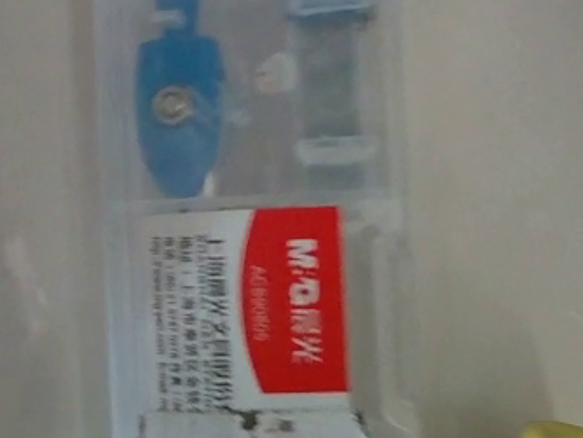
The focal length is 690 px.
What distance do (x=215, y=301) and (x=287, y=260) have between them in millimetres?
11

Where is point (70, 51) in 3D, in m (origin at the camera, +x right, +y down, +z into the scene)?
(-0.035, -0.027, 0.107)

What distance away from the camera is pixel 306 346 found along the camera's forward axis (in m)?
0.092

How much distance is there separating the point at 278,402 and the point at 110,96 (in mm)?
53

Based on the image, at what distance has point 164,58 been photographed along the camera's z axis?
0.101 metres

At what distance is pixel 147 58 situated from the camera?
0.336ft

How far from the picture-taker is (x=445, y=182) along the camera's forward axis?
0.104m

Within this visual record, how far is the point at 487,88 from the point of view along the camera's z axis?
0.103 metres

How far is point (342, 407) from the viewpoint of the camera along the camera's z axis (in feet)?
0.305

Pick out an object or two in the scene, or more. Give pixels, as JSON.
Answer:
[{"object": "clear compass box", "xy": [246, 266]}]

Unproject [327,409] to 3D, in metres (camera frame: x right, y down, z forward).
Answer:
(0.005, 0.025, 0.093)

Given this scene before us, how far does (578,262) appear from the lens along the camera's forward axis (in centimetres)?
10.3

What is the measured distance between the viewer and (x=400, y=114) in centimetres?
10.4

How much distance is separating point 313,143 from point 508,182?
0.096ft

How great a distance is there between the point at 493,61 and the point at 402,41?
0.045 ft
